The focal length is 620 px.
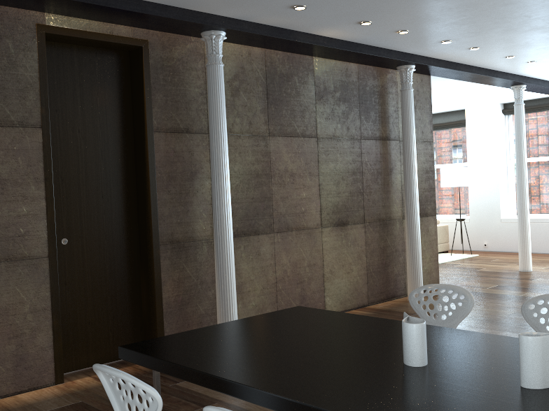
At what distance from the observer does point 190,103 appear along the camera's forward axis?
575 cm

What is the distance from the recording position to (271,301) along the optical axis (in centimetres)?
638

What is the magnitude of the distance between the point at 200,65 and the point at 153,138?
2.91ft

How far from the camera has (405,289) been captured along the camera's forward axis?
26.1ft

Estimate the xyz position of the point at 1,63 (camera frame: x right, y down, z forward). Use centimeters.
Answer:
(-202, -105, 462)

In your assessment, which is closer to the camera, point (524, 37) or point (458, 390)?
point (458, 390)

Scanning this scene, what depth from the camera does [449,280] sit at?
9.10 metres

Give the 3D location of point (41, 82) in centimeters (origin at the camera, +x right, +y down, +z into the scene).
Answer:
(-180, -96, 481)

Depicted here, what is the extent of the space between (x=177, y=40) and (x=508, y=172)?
8.98m

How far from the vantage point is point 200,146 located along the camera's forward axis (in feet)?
19.1

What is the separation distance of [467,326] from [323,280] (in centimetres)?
161

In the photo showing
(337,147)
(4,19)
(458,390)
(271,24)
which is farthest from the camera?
(337,147)

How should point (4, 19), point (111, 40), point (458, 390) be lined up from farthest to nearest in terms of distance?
point (111, 40)
point (4, 19)
point (458, 390)

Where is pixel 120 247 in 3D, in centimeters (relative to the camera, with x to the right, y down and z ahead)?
(-136, 37, 550)

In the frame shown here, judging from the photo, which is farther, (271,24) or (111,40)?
(271,24)

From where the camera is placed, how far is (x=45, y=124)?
4825 mm

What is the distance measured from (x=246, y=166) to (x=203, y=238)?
877 millimetres

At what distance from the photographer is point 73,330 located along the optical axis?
5.20 metres

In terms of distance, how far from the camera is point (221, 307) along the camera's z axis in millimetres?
5634

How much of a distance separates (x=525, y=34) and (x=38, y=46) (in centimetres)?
494

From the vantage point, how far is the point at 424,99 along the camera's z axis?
8.29m

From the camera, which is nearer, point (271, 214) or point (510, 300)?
point (271, 214)

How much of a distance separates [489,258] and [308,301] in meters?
5.90
